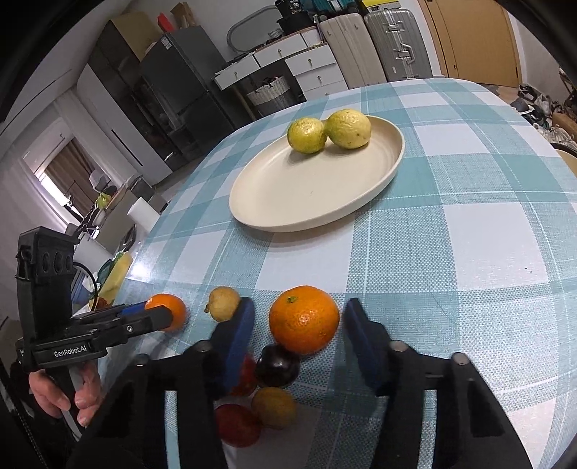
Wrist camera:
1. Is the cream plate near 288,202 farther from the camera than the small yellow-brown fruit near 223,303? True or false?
true
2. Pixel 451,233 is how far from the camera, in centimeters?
roughly 13.5 cm
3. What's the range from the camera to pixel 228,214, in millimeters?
roughly 281 mm
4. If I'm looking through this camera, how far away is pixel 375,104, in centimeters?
roughly 32.2 cm
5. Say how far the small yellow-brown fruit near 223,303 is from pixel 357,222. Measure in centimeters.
roughly 12.6 cm
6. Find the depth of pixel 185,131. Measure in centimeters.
roughly 231.0 cm
